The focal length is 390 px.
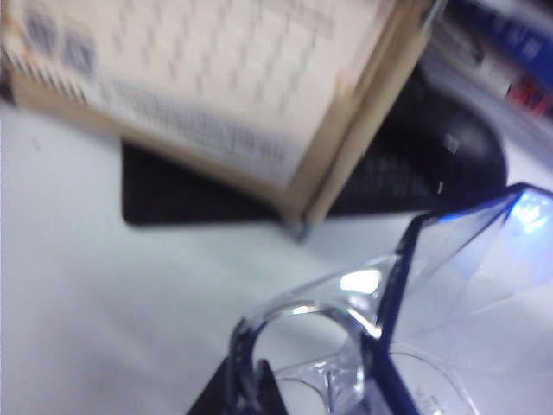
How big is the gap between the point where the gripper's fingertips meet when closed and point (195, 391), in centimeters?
8.5

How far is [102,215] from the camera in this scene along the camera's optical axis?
196 mm

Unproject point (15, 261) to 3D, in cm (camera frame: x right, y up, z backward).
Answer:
(-11.8, -2.3, -17.3)

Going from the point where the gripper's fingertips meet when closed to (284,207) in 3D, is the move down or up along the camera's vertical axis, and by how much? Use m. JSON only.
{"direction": "up", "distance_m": 0.038}

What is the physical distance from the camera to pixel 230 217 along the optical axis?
214 millimetres

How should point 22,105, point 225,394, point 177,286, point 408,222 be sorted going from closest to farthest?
point 225,394 < point 177,286 < point 22,105 < point 408,222

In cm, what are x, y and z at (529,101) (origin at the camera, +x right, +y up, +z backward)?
(21.3, 9.3, -34.2)

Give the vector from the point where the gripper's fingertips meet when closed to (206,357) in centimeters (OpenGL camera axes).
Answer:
(-2.5, -2.8, -7.9)

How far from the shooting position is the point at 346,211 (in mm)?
241

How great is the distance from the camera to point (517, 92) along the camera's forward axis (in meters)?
0.34

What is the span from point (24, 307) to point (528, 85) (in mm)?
388

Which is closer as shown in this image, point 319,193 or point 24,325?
point 24,325

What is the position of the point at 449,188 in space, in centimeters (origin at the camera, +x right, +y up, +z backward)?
(11.4, 1.4, -27.1)

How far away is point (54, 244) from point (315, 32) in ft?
0.49

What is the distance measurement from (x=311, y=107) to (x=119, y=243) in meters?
0.11

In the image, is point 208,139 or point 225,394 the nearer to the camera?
point 225,394

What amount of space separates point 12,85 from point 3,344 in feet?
0.43

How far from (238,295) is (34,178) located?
11.7 centimetres

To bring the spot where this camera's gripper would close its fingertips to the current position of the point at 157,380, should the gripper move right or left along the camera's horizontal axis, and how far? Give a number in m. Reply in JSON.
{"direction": "left", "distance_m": 0.043}

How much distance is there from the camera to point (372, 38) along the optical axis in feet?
0.53

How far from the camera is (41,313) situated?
16.5 cm

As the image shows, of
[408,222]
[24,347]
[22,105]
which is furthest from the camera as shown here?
[408,222]

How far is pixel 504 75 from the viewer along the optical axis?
339 millimetres

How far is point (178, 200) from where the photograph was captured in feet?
0.69

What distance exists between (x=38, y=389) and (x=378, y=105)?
18.0 cm

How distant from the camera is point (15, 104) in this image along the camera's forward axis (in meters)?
0.21

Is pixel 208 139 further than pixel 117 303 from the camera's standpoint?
Yes
